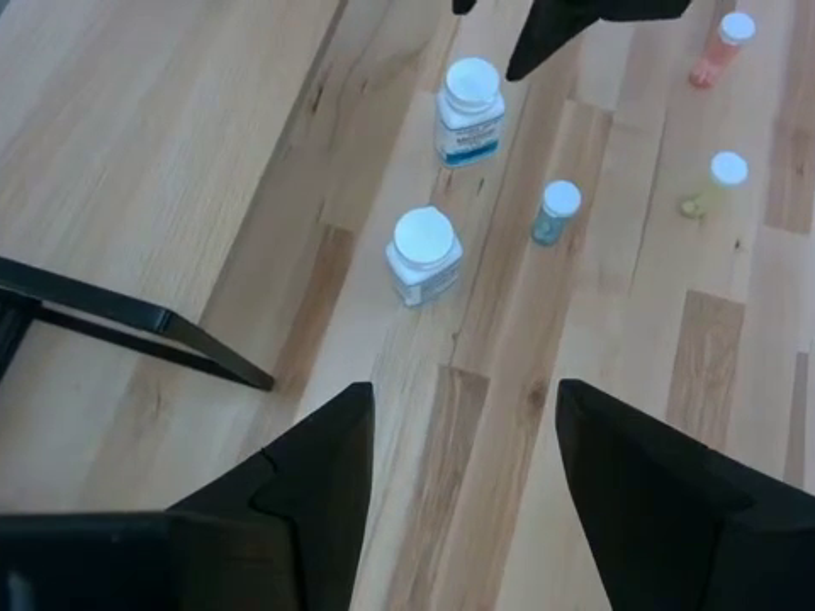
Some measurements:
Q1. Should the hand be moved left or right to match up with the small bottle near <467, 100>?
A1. right

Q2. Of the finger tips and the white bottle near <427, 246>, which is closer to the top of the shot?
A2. the white bottle near <427, 246>

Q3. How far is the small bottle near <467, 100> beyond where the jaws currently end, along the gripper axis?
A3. about 32.3 centimetres

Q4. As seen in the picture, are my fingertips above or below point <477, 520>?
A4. above

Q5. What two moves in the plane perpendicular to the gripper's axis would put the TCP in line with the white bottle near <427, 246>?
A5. left by 0.3 centimetres; down by 2.8 centimetres

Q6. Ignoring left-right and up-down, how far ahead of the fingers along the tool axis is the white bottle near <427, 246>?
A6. about 25.6 centimetres

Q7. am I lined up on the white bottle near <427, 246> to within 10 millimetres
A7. no

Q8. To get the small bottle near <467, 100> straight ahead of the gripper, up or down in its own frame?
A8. up

